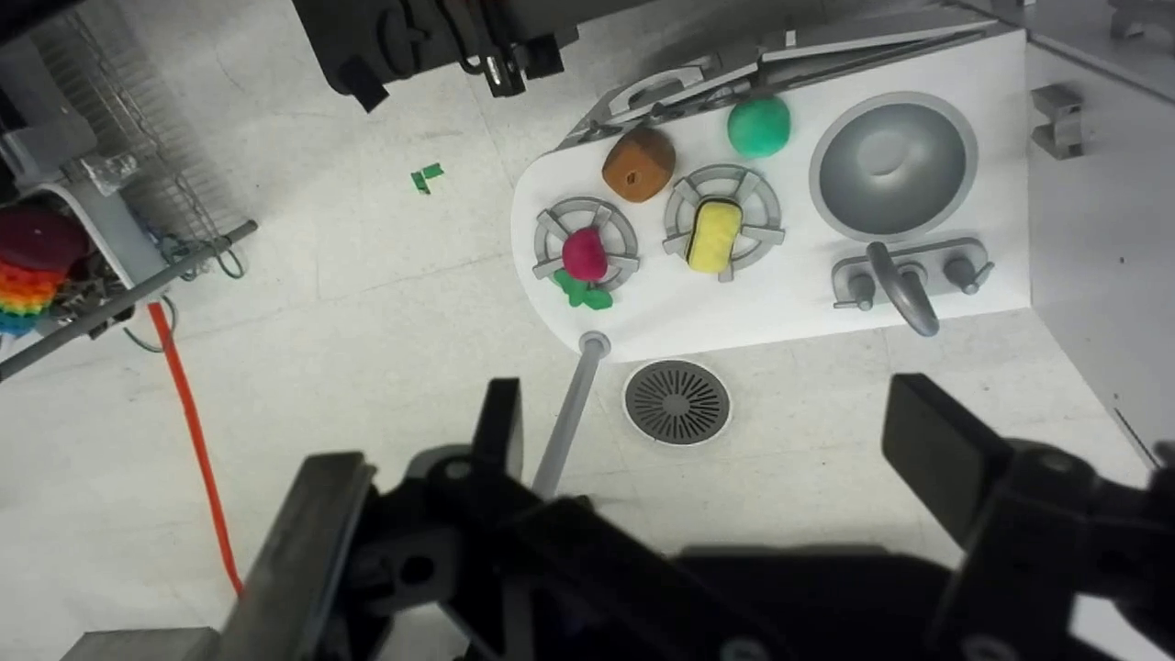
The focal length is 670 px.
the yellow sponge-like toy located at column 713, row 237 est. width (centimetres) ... 5.1
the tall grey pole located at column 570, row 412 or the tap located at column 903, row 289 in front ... tap
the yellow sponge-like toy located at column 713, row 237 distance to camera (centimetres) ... 75.8
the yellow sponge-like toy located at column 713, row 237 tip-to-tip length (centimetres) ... 8.3
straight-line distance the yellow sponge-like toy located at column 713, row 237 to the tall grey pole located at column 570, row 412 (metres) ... 0.275
